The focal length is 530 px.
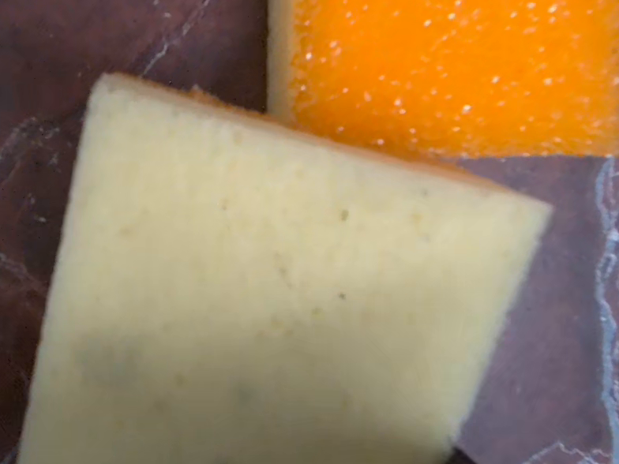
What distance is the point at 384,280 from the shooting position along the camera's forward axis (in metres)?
0.08

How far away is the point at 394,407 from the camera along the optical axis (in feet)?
0.30

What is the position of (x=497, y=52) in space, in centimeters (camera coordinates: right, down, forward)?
(3.3, -3.2, 10.7)

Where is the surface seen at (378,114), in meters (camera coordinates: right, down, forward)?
(0.011, -0.020, 0.100)

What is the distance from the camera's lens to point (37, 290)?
10.0cm

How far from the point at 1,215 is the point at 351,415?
0.07 metres

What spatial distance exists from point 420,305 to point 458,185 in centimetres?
1.8

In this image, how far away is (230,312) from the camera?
78 millimetres

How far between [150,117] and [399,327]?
0.05 metres

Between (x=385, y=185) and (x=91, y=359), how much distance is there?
4.8 centimetres

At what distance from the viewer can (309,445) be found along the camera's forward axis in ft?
0.29

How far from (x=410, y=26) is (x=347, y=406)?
62 mm

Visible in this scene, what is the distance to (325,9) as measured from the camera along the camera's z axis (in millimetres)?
94

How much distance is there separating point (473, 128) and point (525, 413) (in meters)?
0.07

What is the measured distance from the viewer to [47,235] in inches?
3.91

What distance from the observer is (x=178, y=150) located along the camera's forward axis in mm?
68

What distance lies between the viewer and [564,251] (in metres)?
0.15

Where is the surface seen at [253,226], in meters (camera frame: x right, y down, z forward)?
(-0.008, -0.001, 0.075)
